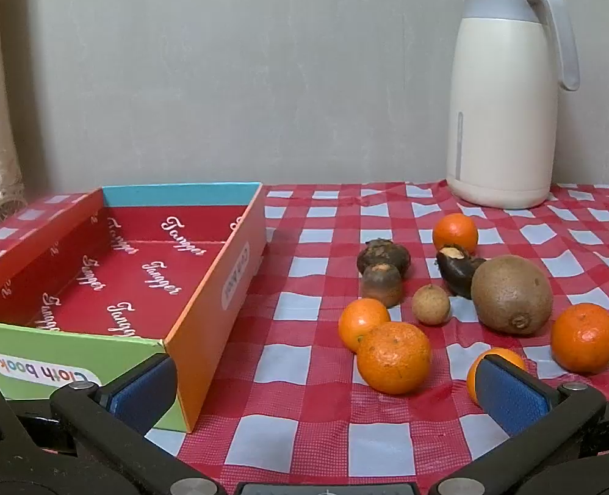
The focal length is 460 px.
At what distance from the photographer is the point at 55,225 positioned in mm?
345

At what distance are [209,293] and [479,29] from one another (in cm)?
39.1

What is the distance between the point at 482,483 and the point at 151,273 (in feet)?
1.146

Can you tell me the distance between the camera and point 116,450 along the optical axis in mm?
71

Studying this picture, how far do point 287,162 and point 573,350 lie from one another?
18.73 inches

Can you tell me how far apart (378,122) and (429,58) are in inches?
4.41

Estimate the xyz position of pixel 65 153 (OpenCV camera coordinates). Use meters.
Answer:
(-0.388, -0.151, 0.658)

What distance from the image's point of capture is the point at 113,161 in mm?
654

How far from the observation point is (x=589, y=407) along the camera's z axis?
0.078m

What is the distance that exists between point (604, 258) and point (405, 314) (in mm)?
212

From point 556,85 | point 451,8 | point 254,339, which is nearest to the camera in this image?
point 254,339

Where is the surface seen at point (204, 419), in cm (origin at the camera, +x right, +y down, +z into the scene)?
(-5.3, 8.9, 22.2)

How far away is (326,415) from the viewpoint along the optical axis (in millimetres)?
222

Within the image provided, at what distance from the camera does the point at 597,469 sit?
0.185 feet

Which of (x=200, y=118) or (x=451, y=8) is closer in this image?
(x=451, y=8)

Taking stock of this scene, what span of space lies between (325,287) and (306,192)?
23.1 centimetres

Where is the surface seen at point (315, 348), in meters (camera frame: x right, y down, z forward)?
(0.007, 0.062, 0.276)

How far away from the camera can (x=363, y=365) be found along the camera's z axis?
0.747 ft

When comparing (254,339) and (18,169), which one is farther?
(18,169)

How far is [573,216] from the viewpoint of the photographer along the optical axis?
450mm

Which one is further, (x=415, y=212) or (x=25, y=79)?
(x=25, y=79)

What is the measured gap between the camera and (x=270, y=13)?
0.546 m

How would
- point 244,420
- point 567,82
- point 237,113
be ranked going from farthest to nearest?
point 237,113 > point 567,82 > point 244,420
